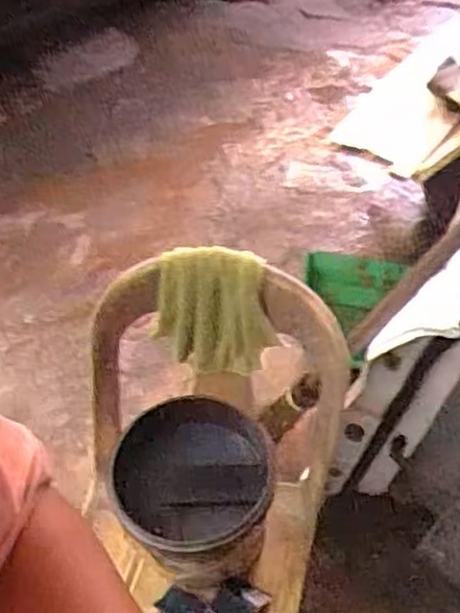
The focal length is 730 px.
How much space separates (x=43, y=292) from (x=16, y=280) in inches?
4.43

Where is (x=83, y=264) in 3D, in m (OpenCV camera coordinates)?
(-0.412, -0.116, 2.110)

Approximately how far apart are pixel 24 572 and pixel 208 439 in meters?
0.705

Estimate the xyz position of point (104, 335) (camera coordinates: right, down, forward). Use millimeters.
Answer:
(-181, 43, 1073)

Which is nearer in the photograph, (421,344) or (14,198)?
(421,344)

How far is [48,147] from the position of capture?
2.728 m

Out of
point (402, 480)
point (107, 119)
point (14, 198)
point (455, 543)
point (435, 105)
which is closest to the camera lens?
point (455, 543)

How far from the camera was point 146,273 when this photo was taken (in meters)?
1.035

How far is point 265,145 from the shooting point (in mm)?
2397

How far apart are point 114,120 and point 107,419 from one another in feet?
6.017

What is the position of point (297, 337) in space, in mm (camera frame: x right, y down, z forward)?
(96, 44, 1031)

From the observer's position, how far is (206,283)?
1.033 meters

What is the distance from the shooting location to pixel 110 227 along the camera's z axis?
2.252 meters

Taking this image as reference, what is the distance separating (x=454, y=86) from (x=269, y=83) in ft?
3.031

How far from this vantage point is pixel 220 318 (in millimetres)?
1058

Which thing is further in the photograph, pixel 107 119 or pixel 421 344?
pixel 107 119

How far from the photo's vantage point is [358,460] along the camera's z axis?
4.511 ft

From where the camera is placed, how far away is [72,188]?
7.721 ft

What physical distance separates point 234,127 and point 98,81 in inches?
23.68

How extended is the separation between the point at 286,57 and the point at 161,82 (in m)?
0.466

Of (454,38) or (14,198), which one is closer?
(454,38)

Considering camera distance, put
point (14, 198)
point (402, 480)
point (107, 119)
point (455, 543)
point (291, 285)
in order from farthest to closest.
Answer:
point (107, 119), point (14, 198), point (402, 480), point (455, 543), point (291, 285)

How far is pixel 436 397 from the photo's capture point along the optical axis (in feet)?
3.647
